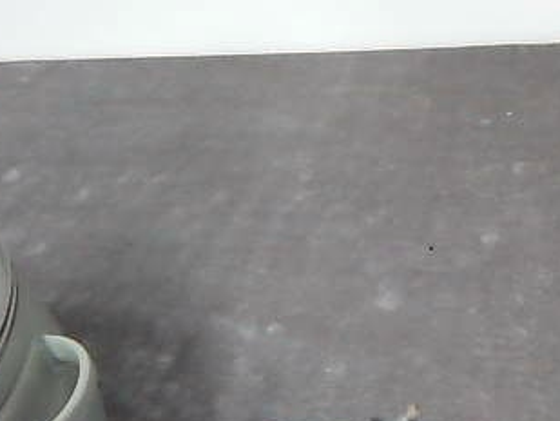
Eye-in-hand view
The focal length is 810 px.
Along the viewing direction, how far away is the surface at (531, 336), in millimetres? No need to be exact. It's about 476 millimeters away.
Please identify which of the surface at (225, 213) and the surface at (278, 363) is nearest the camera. That's the surface at (278, 363).
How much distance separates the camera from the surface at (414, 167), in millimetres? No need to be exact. About 637 millimeters.
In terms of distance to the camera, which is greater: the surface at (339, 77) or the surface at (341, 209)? Farther: the surface at (339, 77)
